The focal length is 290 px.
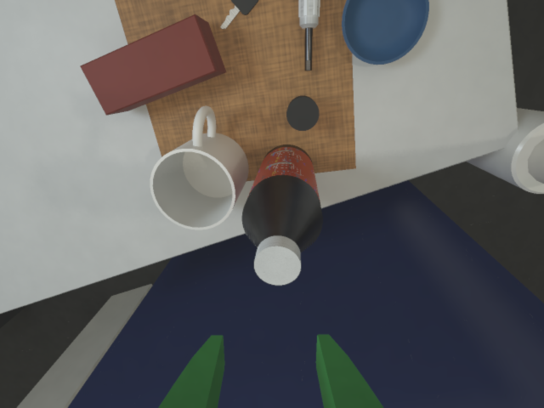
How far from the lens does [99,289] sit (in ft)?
4.964

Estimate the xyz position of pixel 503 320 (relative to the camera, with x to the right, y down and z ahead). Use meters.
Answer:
(0.340, 0.172, 0.423)

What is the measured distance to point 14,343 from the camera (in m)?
1.746

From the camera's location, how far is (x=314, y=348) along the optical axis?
507mm

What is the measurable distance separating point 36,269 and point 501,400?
69.1 centimetres

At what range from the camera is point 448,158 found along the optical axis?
0.353 m

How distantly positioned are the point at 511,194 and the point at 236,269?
3.659ft

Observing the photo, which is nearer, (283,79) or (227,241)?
(283,79)

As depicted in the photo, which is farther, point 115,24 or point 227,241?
point 227,241

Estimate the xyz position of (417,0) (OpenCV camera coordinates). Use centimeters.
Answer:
(14.3, -20.1, 28.3)

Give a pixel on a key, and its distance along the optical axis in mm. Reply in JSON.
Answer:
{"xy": [239, 7], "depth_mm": 303}

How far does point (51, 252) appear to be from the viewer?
1.510 ft

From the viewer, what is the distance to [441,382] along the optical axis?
383mm

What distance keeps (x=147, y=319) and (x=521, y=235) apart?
1.464 m

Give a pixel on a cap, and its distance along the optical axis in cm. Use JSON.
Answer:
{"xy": [303, 113], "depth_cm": 31.6}

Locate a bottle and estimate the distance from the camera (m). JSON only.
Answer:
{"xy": [282, 213], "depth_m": 0.208}

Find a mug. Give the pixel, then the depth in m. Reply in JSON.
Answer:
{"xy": [200, 178], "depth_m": 0.384}

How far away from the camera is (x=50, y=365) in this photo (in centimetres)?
180.5

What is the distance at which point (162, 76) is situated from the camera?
295 millimetres

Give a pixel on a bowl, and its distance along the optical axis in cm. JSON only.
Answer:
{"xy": [383, 28], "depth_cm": 30.1}

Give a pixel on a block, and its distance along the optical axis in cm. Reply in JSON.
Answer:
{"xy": [155, 65], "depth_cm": 29.1}

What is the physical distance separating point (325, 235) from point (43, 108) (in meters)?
0.680

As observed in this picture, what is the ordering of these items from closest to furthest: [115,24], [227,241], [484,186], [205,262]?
[115,24], [205,262], [227,241], [484,186]
